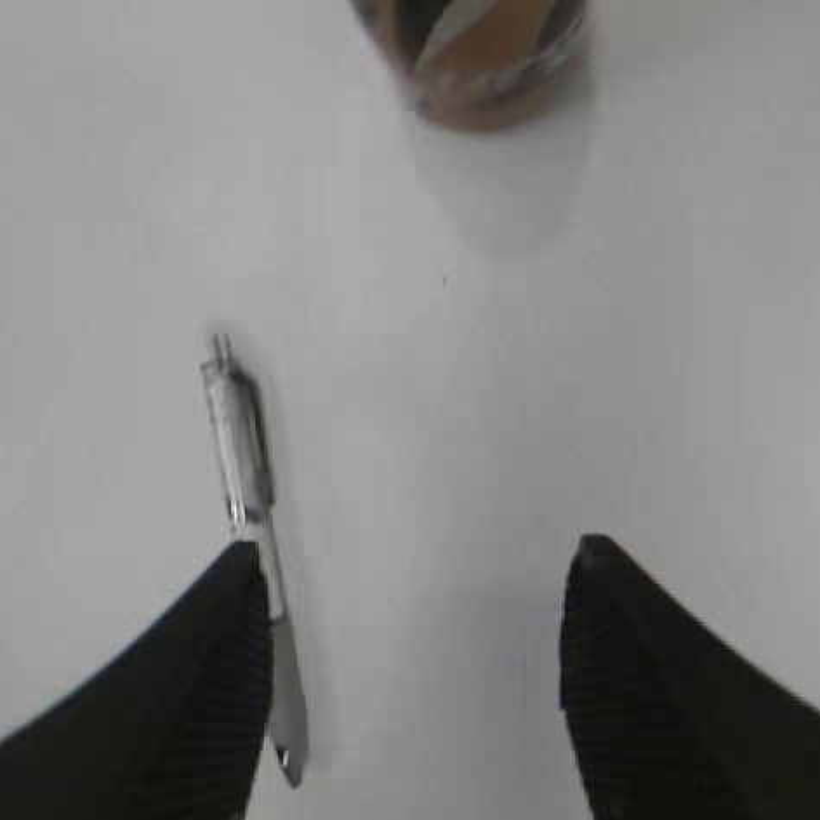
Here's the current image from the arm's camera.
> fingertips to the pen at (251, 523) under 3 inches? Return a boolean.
false
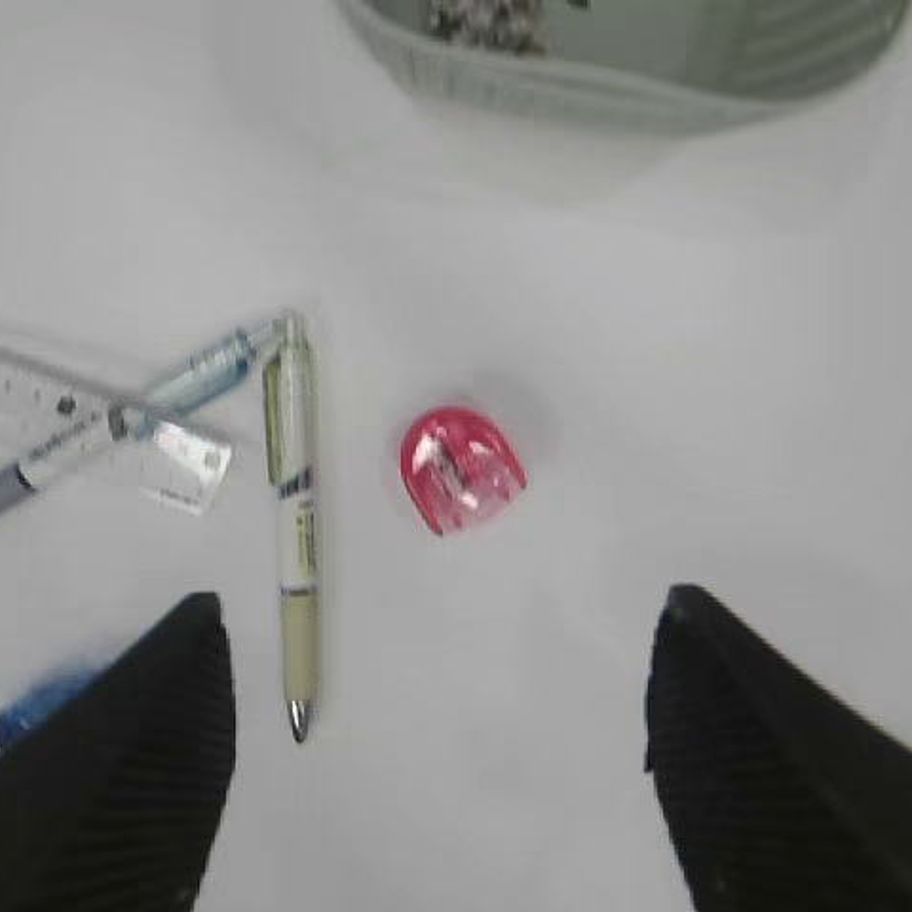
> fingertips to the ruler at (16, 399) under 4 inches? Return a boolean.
false
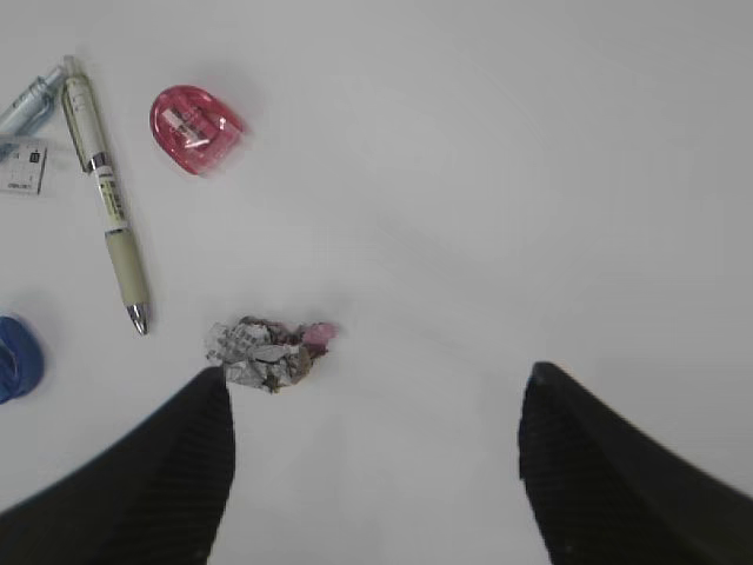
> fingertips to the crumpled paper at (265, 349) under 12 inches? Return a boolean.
true
